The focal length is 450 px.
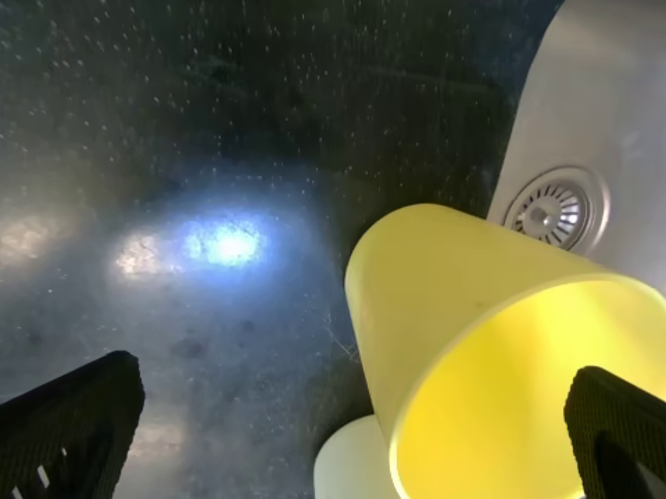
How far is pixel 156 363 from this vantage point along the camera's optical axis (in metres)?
0.167

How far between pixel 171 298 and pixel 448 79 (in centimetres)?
12.6

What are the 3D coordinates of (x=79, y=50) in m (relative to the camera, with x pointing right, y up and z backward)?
(-0.072, 0.057, -0.126)

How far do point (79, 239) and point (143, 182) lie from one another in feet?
0.092

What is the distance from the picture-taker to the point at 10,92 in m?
0.125

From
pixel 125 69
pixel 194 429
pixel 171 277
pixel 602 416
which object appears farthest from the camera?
pixel 194 429

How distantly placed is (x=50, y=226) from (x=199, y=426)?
96mm

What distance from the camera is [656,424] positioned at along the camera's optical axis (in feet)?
0.215

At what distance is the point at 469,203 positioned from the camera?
18.0 cm

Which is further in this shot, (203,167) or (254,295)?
(254,295)

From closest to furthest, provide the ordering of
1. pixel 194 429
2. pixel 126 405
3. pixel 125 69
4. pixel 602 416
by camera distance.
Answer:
pixel 602 416
pixel 126 405
pixel 125 69
pixel 194 429

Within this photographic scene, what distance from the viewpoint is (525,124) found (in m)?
0.174

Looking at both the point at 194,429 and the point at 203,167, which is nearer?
the point at 203,167

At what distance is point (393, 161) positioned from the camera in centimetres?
16.4

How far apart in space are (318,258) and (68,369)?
0.322 feet

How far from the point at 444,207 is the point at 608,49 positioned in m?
0.088

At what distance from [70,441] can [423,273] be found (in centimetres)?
8.6

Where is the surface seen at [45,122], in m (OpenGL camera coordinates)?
(-0.084, 0.037, -0.130)

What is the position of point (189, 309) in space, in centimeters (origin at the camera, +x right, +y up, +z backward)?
(-5.2, -2.2, -16.3)

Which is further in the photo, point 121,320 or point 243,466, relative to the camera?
point 243,466

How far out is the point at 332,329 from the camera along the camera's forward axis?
0.184 m

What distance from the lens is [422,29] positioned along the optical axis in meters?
0.150

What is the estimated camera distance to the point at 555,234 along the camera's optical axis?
7.69 inches
